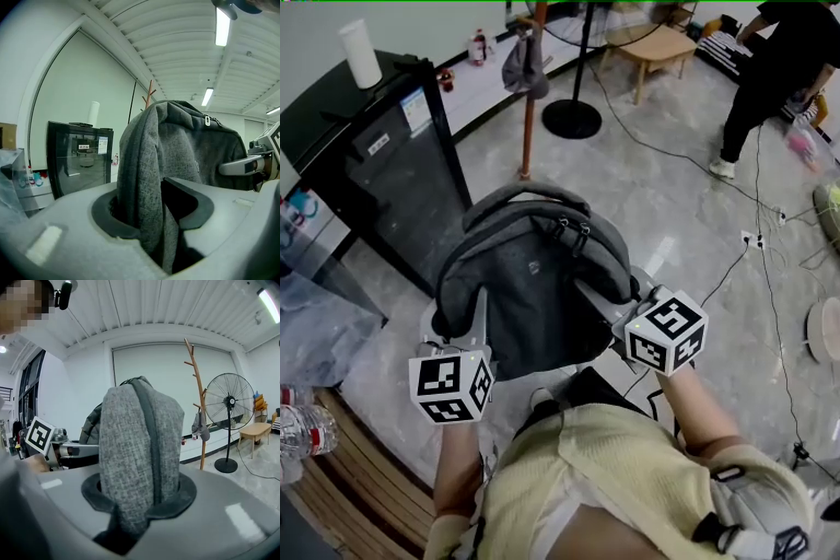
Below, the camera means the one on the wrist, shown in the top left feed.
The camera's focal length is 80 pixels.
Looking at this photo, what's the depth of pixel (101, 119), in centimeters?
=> 136.2 cm
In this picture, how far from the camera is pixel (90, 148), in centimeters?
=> 43.0 cm
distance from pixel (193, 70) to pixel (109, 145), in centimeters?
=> 253.0 cm
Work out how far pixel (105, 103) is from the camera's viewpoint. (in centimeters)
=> 137.8 cm
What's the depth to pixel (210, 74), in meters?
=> 1.304 m
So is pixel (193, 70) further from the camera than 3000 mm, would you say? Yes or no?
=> no
